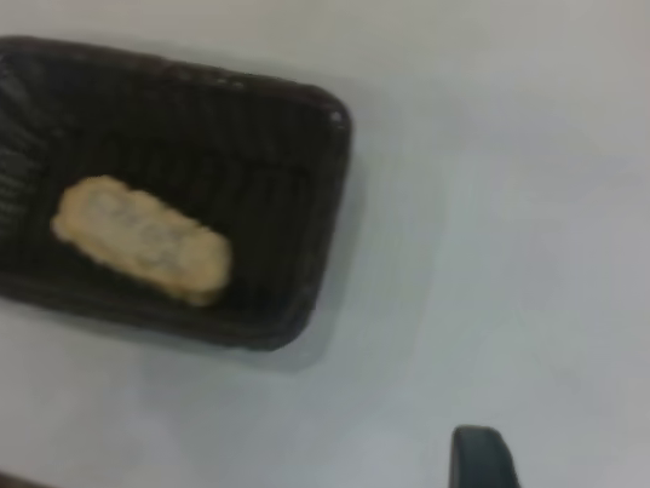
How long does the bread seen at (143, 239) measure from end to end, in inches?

6.0 in

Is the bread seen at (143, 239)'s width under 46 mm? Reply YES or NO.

NO

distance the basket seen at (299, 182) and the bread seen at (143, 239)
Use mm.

135 mm

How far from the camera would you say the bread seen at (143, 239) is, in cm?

56.7 cm

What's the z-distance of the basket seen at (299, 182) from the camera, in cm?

60.9 cm

